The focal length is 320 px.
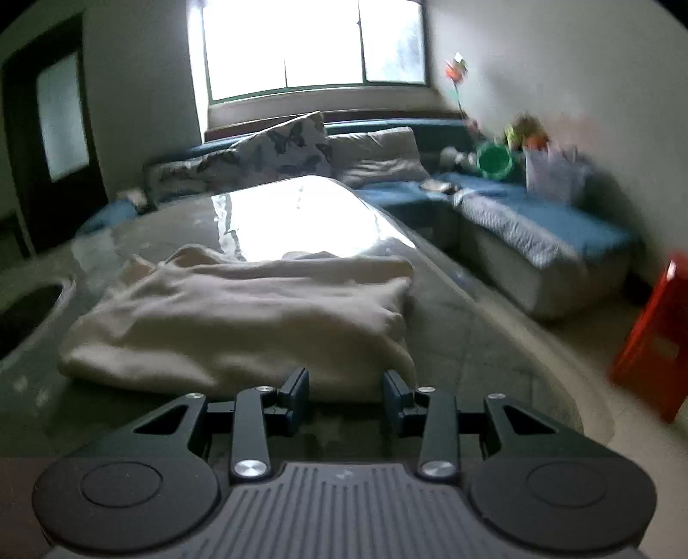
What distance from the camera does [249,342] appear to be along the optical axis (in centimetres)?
18.4

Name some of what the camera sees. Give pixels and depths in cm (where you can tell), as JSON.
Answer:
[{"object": "blue sofa", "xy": [537, 227], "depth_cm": 112.5}, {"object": "green bowl", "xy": [494, 160], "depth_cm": 176.8}, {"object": "red stool", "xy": [653, 339]}, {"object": "cloth", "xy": [241, 318], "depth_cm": 19.3}]

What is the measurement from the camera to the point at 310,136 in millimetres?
1754

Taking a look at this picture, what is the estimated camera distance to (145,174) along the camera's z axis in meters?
1.627

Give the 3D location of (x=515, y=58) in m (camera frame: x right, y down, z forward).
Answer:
(1.177, -1.653, 1.511)

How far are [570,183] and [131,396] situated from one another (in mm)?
1849

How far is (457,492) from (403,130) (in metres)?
2.187

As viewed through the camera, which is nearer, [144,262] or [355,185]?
[144,262]

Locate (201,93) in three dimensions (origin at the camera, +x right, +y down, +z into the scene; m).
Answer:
(-1.056, -1.464, 1.778)

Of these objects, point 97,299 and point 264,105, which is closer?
point 97,299

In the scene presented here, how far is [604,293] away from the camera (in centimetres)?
117.7

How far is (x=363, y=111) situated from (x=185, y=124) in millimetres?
1343

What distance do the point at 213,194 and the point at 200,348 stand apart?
1739 millimetres

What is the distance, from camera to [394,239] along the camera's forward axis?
35.4 cm

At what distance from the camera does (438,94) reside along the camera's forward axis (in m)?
2.497

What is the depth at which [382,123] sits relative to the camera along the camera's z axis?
1.972m

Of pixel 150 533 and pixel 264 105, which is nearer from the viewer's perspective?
pixel 150 533

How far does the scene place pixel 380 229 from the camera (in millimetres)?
380
